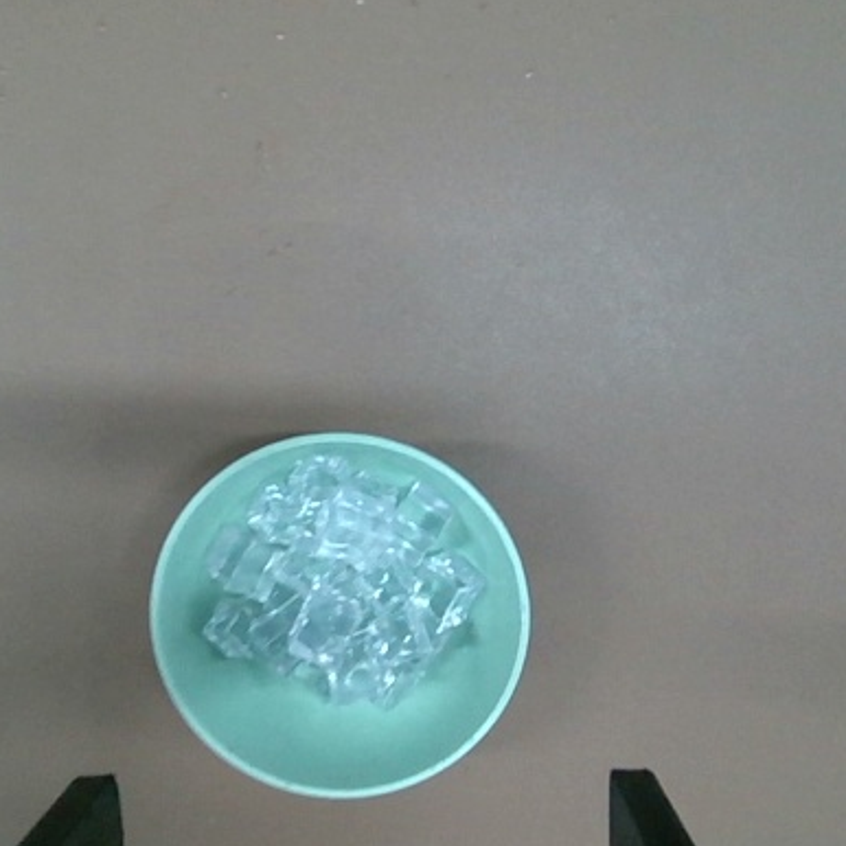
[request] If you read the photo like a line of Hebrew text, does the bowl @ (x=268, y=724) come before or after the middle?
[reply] after
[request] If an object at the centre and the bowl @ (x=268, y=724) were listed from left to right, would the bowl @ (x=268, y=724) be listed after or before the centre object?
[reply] before
